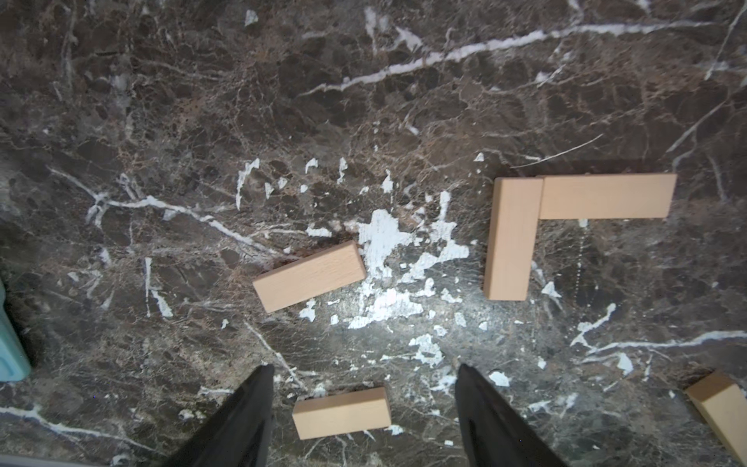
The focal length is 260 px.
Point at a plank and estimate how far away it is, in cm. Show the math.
Pixel: (517, 193)
Opposite edges: (506, 300), (519, 178)
Size in the image = √((519 - 506)² + (300 - 178)²) = 123 px
Real size ≈ 8.8 cm
Depth = focal length · real size / size in the image = 260 · 8.8 / 123 = 18.6 cm
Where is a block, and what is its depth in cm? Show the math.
Pixel: (333, 268)
Opposite edges: (259, 296), (361, 258)
Size in the image = √((361 - 259)² + (296 - 258)²) = 109 px
Real size ≈ 9.0 cm
Depth = focal length · real size / size in the image = 260 · 9.0 / 109 = 21.5 cm
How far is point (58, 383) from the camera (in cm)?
26.6
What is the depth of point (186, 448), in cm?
6.0
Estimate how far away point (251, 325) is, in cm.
24.0
